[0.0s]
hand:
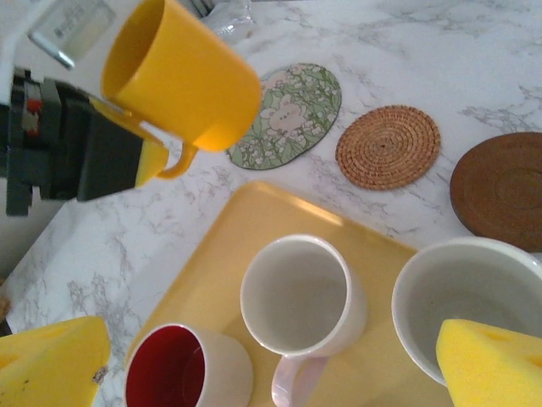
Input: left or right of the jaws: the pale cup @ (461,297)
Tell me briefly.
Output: The answer is right.
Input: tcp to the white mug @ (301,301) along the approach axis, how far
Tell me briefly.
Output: 17cm or so.
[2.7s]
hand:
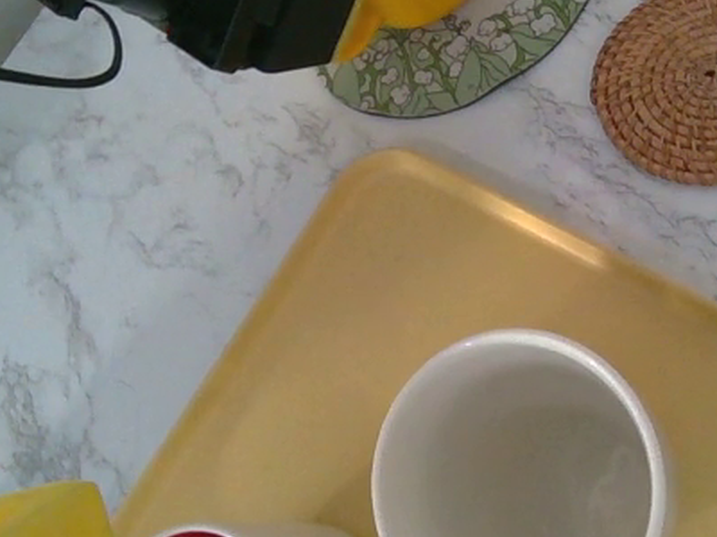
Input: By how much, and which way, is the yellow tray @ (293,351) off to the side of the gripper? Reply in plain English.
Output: 8cm to the left to line up with the yellow tray @ (293,351).
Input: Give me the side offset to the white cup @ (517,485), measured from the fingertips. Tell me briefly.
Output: 2cm to the right, more or less.
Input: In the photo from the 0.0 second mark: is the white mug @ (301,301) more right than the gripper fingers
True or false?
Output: true
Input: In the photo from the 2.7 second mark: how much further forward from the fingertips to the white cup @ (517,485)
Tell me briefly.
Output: The white cup @ (517,485): 14cm.
